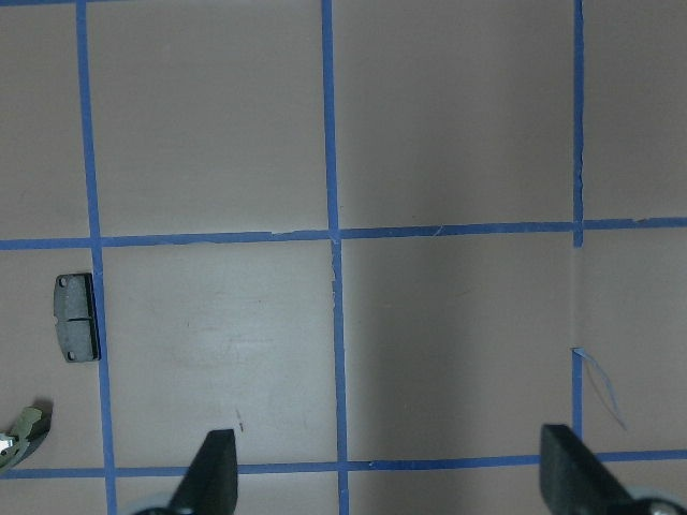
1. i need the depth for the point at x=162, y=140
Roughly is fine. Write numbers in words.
four hundred ninety-one millimetres
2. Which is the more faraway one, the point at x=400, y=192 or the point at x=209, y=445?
the point at x=400, y=192
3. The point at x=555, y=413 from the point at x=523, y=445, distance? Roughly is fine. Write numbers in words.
forty-six millimetres
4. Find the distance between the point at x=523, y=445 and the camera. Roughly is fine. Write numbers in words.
five hundred nine millimetres
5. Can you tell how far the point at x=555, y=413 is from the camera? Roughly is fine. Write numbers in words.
five hundred seven millimetres
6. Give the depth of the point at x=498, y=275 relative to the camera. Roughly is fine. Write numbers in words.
four hundred ninety-eight millimetres
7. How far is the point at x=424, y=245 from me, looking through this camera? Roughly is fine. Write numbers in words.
four hundred ninety-six millimetres
